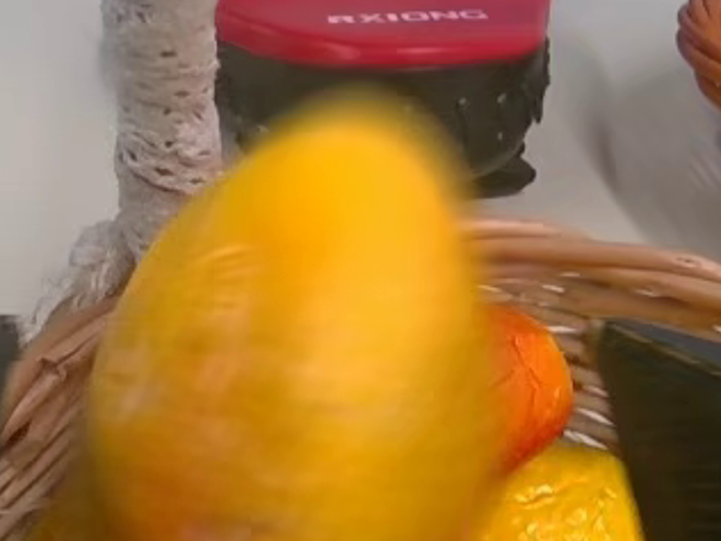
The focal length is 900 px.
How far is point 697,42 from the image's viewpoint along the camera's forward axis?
39.4cm

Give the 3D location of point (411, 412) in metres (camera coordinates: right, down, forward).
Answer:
(0.005, 0.015, 0.098)

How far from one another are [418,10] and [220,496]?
313 mm

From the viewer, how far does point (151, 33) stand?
13.6 cm

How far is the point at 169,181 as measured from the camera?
15.3 centimetres

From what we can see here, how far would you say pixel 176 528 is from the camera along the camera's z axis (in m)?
0.09

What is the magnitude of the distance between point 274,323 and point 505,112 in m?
0.27

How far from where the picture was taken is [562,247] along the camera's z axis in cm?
21.6

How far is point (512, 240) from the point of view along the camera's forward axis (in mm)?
215

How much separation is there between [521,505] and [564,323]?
46 millimetres

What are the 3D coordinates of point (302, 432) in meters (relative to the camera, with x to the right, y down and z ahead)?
(-0.006, 0.017, 0.093)

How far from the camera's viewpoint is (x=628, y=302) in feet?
0.72

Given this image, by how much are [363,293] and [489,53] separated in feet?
0.88

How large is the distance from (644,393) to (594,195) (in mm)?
322

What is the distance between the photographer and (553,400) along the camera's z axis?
0.19 m

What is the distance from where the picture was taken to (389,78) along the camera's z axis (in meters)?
0.35

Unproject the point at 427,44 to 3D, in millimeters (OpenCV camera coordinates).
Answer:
(25, -86, 351)

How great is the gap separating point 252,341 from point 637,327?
0.135 feet
